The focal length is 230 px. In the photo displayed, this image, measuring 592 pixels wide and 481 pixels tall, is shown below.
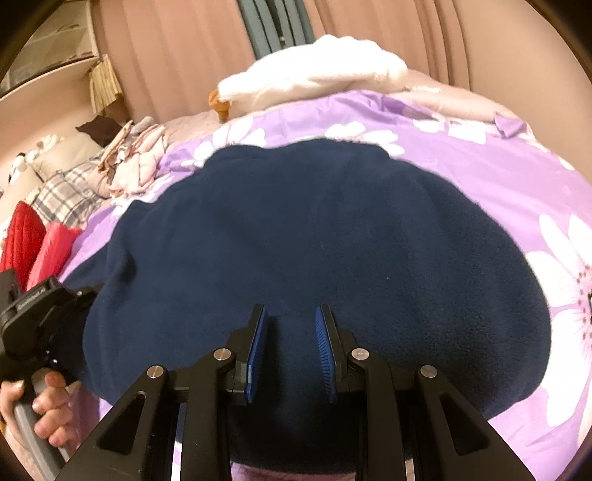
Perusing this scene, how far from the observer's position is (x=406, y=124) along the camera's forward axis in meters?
0.386

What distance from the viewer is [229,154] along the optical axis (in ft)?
0.694

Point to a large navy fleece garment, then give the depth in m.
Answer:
(315,237), 0.142 m

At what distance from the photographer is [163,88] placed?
1007mm

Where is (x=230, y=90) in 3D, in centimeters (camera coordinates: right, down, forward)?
(-18.5, -46.5, 50.6)

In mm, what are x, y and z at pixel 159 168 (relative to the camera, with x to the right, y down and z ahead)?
(-434, -273, 597)

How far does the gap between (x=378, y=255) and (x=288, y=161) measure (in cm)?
11.8

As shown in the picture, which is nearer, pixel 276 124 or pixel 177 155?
pixel 276 124

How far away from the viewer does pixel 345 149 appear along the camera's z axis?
19.7 cm

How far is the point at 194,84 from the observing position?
1.009m

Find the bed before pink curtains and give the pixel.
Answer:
[178, 52]

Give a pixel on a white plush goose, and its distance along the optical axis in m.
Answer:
(315, 70), 0.427 m

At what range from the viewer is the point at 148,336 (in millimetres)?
125

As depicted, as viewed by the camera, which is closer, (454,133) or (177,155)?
(454,133)

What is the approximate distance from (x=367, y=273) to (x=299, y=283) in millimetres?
39

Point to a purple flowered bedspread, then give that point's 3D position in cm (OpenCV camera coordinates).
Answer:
[481, 167], at (26.4, -12.5, 22.7)

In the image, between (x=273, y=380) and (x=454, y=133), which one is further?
(x=454, y=133)

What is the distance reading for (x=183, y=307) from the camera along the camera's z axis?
0.135 meters

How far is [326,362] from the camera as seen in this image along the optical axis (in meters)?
0.080

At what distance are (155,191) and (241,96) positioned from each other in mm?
357
